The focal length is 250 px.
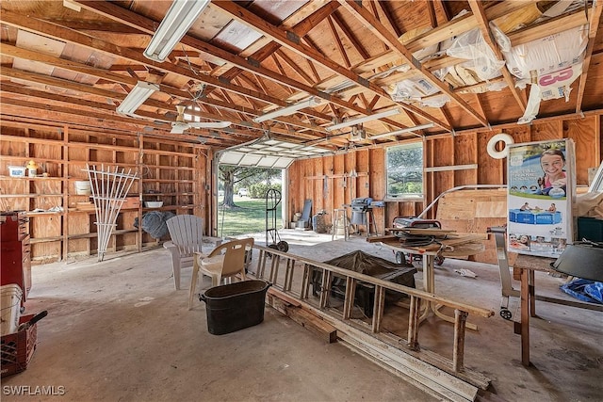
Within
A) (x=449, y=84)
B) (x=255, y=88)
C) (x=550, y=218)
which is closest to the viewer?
(x=550, y=218)

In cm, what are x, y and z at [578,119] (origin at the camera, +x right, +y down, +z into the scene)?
(508, -151, 468)

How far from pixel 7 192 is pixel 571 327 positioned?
29.4ft

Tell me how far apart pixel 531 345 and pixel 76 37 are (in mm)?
5048

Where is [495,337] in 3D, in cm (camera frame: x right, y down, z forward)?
(182, 129, 239)

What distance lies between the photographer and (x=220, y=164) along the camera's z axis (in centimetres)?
811

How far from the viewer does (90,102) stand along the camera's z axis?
4.23 metres

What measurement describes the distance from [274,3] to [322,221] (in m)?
7.40

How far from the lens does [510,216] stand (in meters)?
2.29

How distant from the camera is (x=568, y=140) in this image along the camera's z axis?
80.0 inches

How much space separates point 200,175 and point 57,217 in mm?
3259

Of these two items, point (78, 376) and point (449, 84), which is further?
point (449, 84)

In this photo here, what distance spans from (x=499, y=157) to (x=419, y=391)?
5.43 m

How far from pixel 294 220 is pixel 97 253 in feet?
20.2

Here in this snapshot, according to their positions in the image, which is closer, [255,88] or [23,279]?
[23,279]

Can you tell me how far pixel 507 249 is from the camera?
8.20 feet

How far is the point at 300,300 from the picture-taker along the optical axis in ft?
9.56

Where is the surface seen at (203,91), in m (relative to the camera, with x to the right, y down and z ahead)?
(-1.51, -1.70, 3.95)

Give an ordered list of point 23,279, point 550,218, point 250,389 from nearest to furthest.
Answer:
1. point 250,389
2. point 550,218
3. point 23,279

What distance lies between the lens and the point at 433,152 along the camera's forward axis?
6.41 m

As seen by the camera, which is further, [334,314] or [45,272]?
[45,272]

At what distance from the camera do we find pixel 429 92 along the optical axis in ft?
11.9

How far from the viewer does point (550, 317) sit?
9.07 feet
